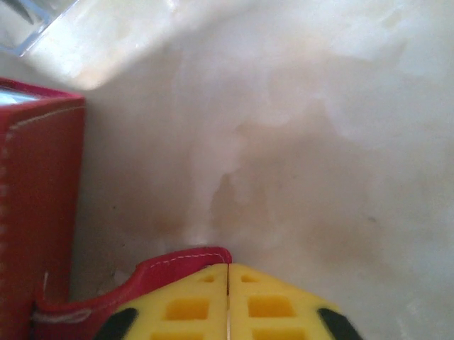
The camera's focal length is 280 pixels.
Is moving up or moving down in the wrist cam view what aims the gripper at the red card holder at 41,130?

Should be up.

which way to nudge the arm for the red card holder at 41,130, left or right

Left.

